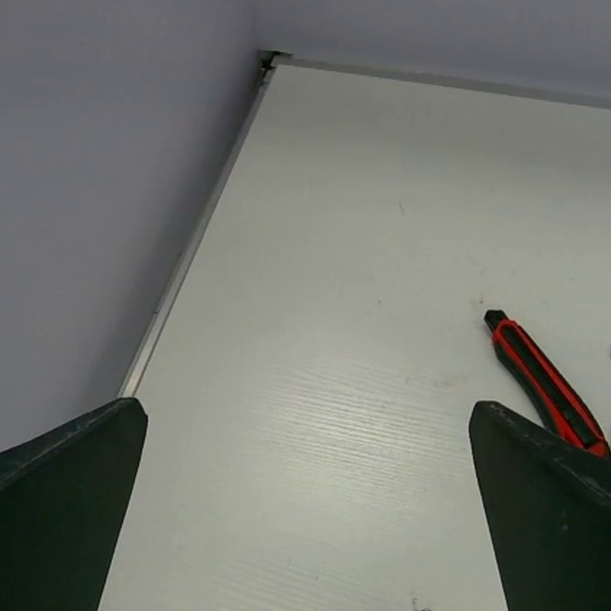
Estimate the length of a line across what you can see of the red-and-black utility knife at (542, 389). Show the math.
Physical size ≈ 3.3 cm
Opposite edges: (530, 399), (561, 375)
Size in the image = sqrt((561 - 530)^2 + (399 - 375)^2) = 39 px
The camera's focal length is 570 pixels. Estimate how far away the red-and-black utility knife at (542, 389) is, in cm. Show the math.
Depth = focal length * physical size / size in the image = 570 * 3.3 / 39 = 48.2 cm
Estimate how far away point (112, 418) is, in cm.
13.0
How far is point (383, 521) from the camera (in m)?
0.451
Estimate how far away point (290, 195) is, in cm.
60.6
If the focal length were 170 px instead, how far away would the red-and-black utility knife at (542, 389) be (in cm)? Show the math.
Depth = focal length * physical size / size in the image = 170 * 3.3 / 39 = 14.4 cm
